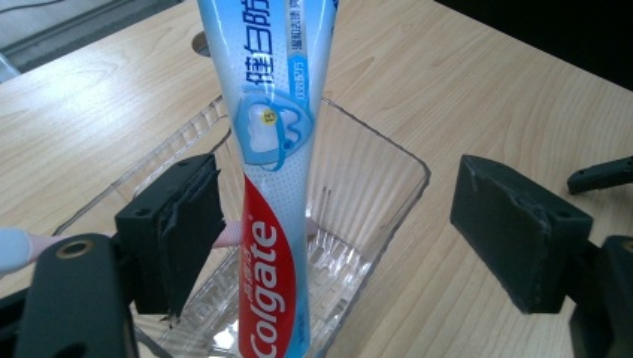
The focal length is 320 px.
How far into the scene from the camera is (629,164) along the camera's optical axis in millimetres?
229

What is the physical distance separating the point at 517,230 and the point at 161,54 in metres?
0.340

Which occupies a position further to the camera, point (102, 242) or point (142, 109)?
point (142, 109)

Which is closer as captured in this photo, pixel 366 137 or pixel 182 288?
pixel 182 288

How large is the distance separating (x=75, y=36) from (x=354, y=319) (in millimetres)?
1542

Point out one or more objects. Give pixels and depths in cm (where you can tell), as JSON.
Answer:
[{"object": "clear plastic tray", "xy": [388, 196]}, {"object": "toothpaste tube", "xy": [272, 185], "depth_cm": 12.1}]

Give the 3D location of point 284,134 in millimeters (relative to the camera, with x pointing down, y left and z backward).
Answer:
(-16, 11, -119)

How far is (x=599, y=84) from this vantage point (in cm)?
34.0

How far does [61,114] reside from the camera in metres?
0.269

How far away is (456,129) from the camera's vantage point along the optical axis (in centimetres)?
29.0

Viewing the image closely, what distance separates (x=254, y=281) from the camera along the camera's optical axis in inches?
5.25

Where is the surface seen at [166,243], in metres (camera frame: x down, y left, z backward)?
(0.015, 0.033, -0.073)

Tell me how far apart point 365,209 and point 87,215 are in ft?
0.421

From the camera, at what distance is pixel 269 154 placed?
118mm

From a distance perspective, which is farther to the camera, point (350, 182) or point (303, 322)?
point (350, 182)

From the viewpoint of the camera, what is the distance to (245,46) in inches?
4.48

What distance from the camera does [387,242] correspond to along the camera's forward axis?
0.137m

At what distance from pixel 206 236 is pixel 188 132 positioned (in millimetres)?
52
